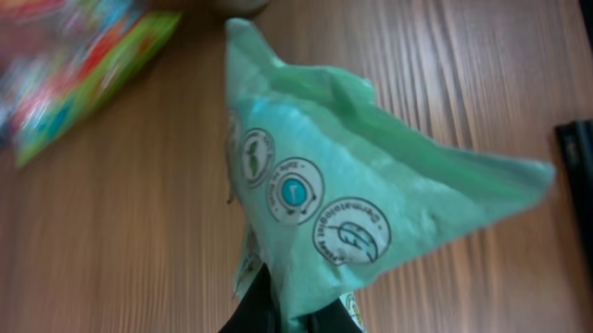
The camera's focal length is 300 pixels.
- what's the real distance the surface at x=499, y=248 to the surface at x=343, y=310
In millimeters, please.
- About 259 millimeters.
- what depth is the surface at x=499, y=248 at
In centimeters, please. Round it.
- About 26 centimeters.
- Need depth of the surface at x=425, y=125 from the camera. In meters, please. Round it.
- About 0.27 meters.
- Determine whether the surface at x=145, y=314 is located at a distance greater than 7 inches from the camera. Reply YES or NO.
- YES.
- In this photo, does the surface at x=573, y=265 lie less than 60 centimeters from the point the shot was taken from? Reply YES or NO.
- YES.
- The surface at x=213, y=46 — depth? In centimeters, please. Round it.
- About 26 centimeters.
